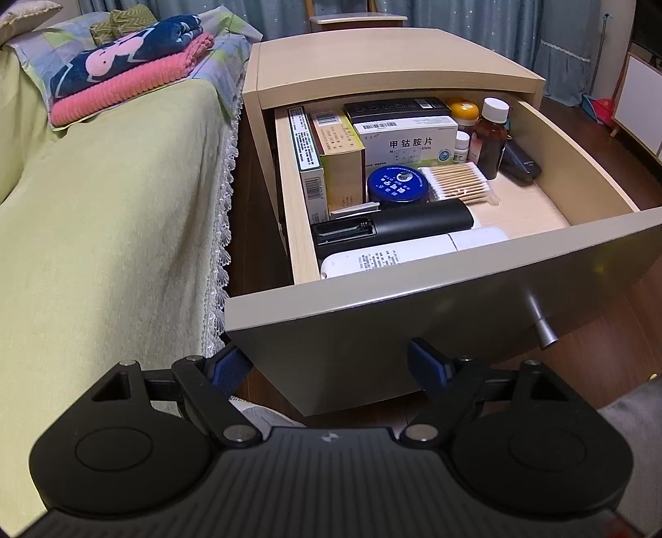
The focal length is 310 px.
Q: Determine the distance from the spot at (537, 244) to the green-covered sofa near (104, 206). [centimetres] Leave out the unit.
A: 41.2
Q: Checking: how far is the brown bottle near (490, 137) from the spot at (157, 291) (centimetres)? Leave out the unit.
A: 40.3
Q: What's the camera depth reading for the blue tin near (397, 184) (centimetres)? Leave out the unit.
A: 29.4
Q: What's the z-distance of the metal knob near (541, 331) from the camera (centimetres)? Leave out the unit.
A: 14.7
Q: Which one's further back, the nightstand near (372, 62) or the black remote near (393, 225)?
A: nightstand
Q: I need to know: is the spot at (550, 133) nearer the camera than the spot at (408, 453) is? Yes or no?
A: no
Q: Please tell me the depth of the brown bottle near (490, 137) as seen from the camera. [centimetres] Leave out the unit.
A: 28.7
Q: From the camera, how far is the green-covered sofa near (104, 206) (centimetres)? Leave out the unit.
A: 29.2
